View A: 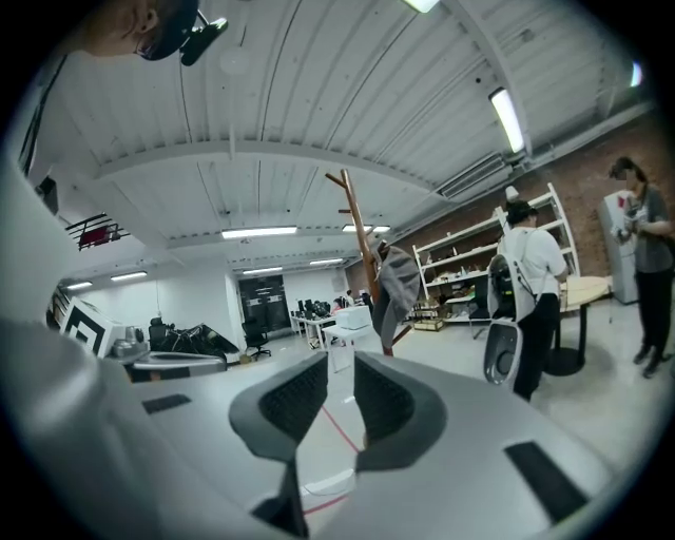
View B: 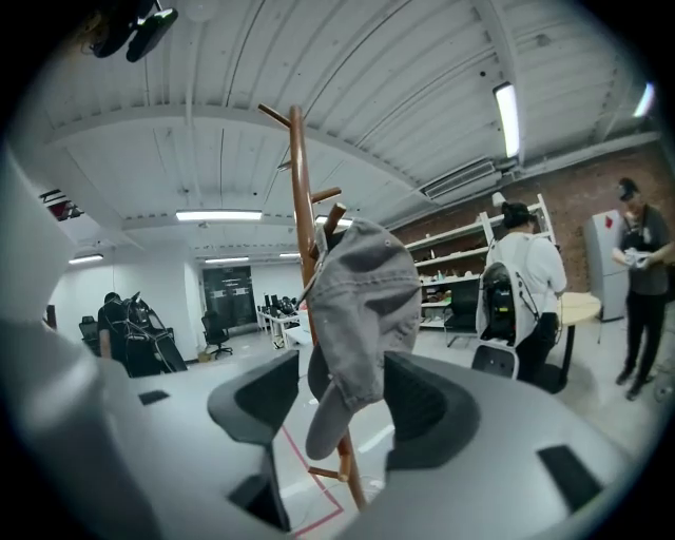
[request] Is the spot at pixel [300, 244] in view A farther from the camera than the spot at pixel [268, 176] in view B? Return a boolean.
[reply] True
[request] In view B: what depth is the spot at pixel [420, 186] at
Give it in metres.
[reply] 2.46
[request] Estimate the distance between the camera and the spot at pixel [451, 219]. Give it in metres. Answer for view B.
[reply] 2.79
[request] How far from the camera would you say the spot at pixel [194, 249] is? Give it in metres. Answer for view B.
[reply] 3.50
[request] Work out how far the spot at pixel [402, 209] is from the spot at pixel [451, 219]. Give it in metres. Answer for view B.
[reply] 1.13
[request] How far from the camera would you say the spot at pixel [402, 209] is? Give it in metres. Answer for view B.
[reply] 3.45
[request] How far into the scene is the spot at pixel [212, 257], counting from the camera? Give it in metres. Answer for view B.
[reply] 3.92
